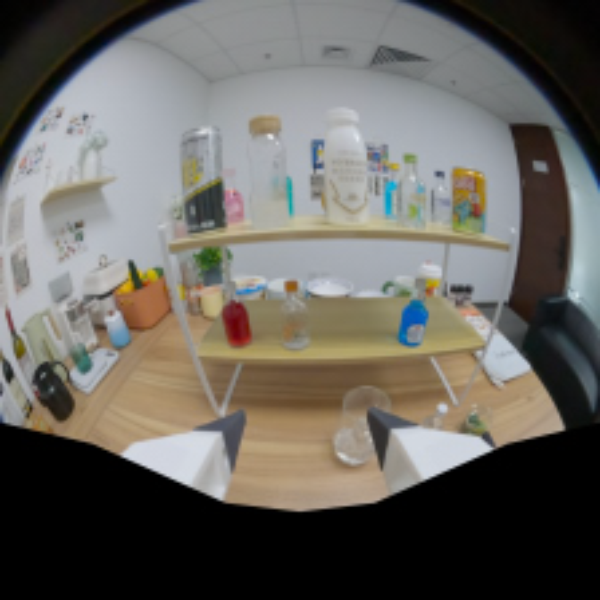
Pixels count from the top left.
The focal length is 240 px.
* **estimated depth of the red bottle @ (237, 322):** 12.6 in
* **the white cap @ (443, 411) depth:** 10.3 in
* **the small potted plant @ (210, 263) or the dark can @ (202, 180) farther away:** the small potted plant
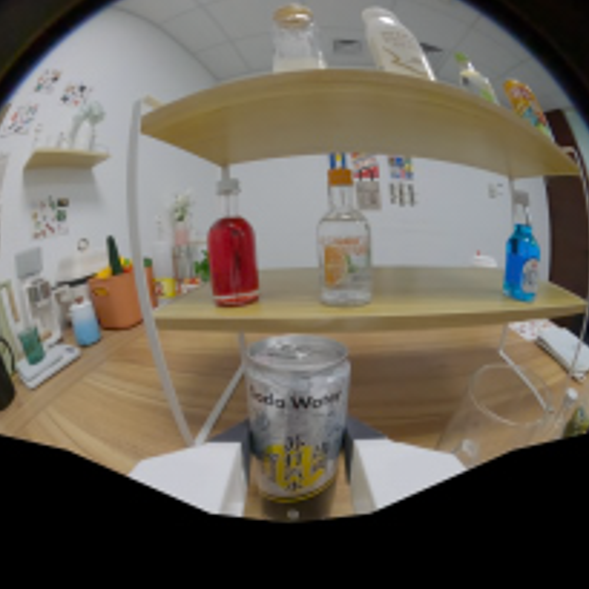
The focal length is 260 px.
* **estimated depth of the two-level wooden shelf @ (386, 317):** 6.0 in
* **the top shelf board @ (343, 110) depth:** 6.5 in
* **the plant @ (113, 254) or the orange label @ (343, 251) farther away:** the plant
